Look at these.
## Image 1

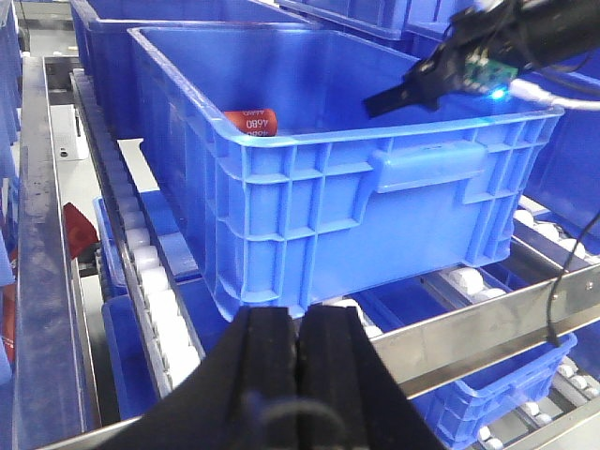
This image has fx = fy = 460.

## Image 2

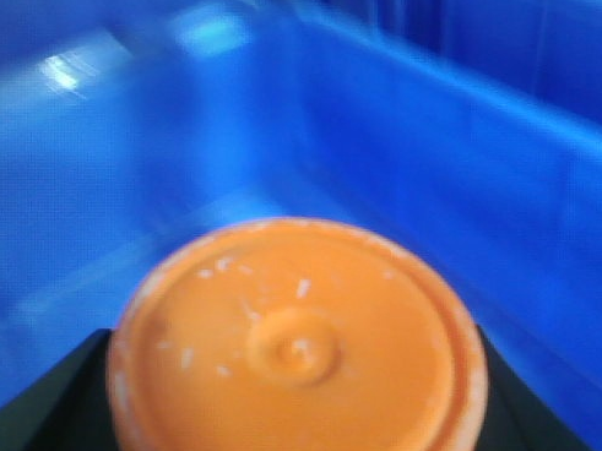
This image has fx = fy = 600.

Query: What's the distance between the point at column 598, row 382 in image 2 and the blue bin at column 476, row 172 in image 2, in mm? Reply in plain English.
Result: Straight line: 140 millimetres.
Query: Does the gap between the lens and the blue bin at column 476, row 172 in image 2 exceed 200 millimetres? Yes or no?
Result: yes
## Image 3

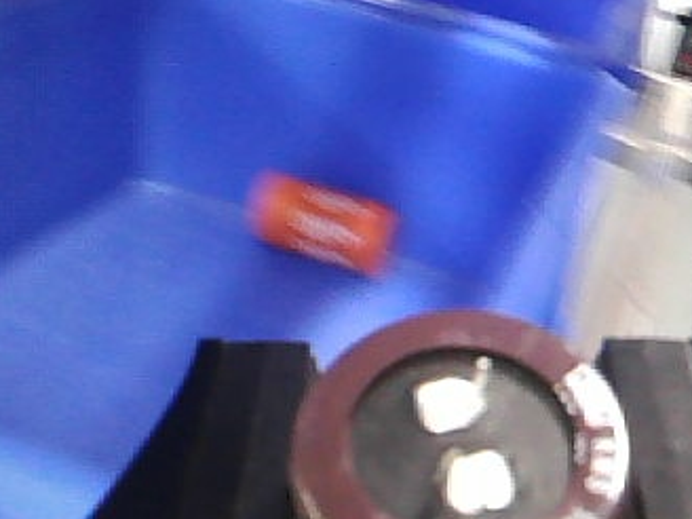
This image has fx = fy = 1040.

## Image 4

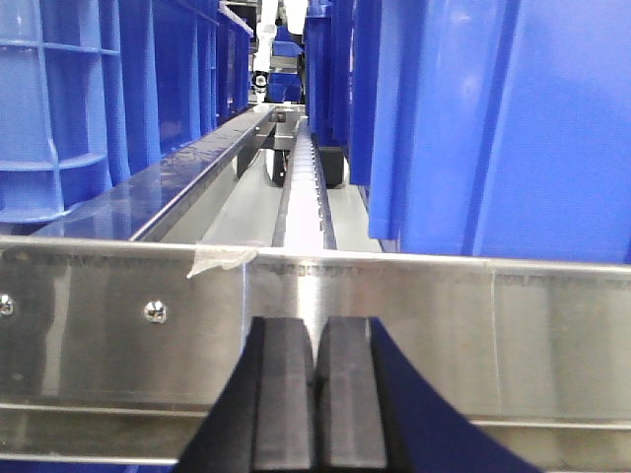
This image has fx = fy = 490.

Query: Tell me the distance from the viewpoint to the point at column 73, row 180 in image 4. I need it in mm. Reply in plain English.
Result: Approximately 245 millimetres.
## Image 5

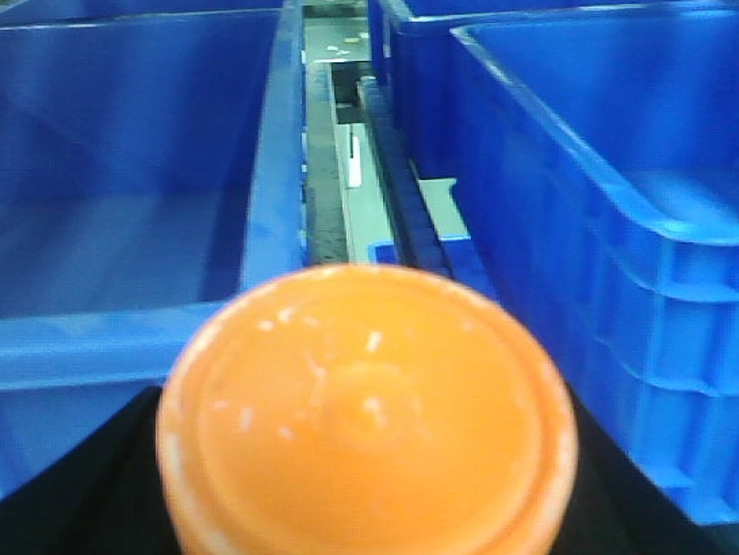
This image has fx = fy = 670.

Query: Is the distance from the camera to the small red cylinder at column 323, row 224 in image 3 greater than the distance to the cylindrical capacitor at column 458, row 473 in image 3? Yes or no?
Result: yes
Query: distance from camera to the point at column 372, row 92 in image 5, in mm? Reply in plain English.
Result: Estimated at 900 millimetres.
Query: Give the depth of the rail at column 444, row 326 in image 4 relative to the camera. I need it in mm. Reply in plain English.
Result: 194 millimetres from the camera.
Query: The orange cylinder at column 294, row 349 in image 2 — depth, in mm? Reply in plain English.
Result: It's roughly 82 millimetres from the lens.
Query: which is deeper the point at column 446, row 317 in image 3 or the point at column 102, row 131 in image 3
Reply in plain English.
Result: I think the point at column 102, row 131 in image 3.
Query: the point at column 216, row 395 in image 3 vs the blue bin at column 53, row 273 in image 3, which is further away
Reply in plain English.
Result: Looks like the blue bin at column 53, row 273 in image 3.
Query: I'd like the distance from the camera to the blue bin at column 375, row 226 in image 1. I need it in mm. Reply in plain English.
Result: 386 millimetres or so.
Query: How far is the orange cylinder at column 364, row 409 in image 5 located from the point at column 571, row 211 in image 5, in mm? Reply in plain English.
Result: About 285 millimetres, straight-line.
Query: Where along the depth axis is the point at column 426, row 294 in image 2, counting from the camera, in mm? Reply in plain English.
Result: Approximately 90 millimetres.
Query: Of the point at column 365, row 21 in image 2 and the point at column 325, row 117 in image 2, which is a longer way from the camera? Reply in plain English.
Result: The point at column 365, row 21 in image 2, it's more distant.
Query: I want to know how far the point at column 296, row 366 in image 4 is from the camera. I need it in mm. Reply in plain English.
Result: Close to 90 millimetres.
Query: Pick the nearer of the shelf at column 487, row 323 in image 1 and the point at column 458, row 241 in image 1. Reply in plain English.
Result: Pretty sure it's the shelf at column 487, row 323 in image 1.
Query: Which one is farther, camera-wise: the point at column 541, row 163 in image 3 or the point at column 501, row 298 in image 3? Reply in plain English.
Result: The point at column 541, row 163 in image 3 is the farther one.
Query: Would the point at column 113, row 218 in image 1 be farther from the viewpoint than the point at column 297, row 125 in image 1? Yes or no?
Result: no
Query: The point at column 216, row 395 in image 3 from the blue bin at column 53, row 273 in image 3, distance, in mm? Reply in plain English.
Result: ~514 millimetres
